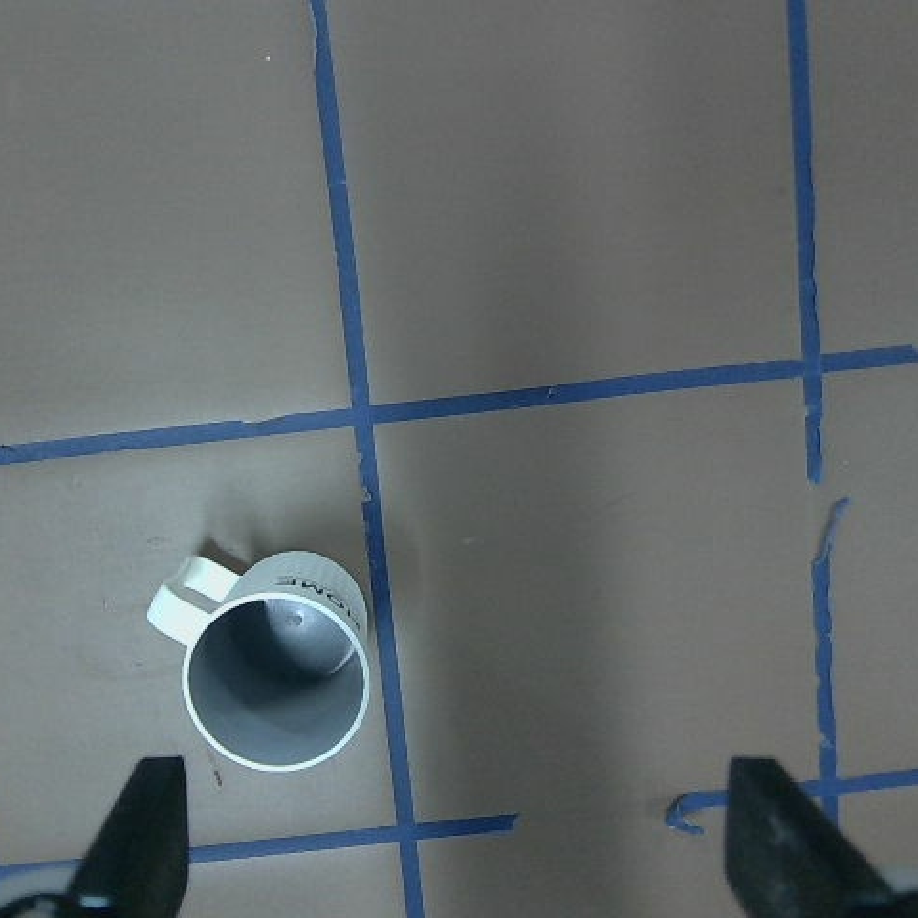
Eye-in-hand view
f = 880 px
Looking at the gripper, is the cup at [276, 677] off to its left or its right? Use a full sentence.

The side of the gripper that the cup at [276, 677] is on is the left.

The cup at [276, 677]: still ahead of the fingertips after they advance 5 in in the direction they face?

yes

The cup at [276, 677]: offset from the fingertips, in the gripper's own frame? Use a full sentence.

Measured from the fingertips in the gripper's own frame, the cup at [276, 677] lies 2.8 in left, 3.7 in down and 12.3 in forward.

